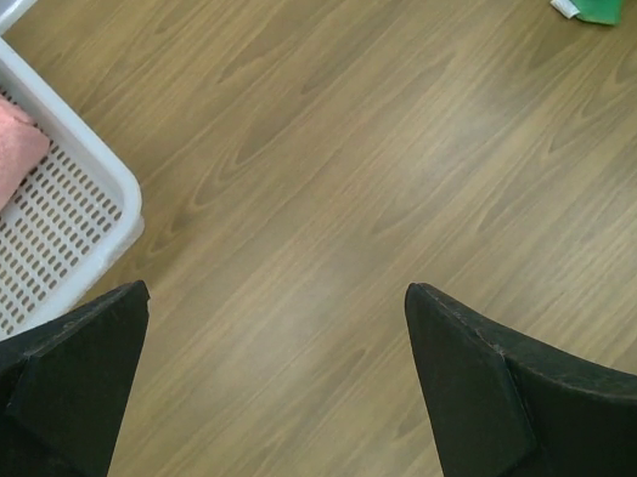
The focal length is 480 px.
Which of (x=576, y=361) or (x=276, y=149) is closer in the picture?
(x=576, y=361)

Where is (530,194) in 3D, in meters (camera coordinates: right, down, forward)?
(0.191, -0.040, 0.439)

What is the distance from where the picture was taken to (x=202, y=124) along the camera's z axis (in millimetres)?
478

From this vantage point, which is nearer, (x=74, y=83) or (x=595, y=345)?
(x=595, y=345)

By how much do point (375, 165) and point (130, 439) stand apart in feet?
1.139

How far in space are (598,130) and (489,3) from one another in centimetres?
16.1

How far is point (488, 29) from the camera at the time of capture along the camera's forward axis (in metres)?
0.466

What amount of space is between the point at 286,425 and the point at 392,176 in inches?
9.79

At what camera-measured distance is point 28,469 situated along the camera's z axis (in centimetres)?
8.3

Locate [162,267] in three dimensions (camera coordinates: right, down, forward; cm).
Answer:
(-15.3, 2.9, 45.9)

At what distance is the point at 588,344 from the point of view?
0.415m

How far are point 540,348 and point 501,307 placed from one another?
1.163 ft

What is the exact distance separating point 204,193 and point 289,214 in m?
0.088

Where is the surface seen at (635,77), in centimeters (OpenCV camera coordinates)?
(28.9, -14.8, 44.7)

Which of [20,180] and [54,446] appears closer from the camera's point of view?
[54,446]

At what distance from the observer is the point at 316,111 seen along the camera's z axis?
0.469 m

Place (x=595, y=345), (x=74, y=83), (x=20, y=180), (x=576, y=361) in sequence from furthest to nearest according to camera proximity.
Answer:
(x=74, y=83)
(x=20, y=180)
(x=595, y=345)
(x=576, y=361)

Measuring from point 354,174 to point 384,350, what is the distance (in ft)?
0.543

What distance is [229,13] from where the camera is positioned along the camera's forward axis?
49.4 centimetres

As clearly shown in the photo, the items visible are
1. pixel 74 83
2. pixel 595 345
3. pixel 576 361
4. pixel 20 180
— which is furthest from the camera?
pixel 74 83

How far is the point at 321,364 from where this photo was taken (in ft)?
1.416

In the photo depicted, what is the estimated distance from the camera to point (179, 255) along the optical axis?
0.459 m

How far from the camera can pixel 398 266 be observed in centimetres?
43.9
